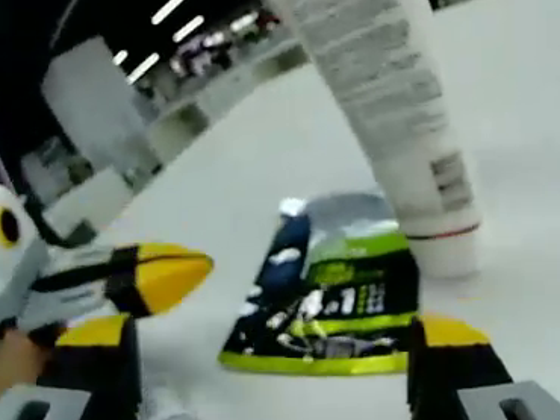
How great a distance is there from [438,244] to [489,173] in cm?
12.4

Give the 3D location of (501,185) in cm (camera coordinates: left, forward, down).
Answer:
(-17.5, 20.9, -1.5)

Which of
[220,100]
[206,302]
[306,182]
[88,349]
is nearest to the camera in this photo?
[88,349]

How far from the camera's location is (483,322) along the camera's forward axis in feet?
0.446

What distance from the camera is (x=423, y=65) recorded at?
10.5 cm

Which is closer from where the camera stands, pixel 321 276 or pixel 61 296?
pixel 61 296

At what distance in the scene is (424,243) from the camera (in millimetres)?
163

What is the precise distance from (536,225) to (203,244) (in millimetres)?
313

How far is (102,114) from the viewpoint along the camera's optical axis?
3.663m

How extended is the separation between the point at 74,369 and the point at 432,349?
0.326 feet

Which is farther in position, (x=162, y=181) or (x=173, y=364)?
(x=162, y=181)

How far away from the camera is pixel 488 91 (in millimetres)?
359

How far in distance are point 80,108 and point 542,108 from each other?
14.875 feet

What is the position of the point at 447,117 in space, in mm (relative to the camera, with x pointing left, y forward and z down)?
(-70, 117, -37)

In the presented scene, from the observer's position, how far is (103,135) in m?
3.705

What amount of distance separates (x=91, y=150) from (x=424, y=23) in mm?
4403

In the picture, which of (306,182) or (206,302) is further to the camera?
(306,182)

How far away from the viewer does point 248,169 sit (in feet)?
1.646

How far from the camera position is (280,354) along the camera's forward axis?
7.11 inches

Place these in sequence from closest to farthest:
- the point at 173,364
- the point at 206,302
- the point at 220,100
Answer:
the point at 173,364
the point at 206,302
the point at 220,100

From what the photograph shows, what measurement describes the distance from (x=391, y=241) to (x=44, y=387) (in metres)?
0.217

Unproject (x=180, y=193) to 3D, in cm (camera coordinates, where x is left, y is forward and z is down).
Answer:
(17.4, 54.6, -2.8)

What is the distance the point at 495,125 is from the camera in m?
0.282
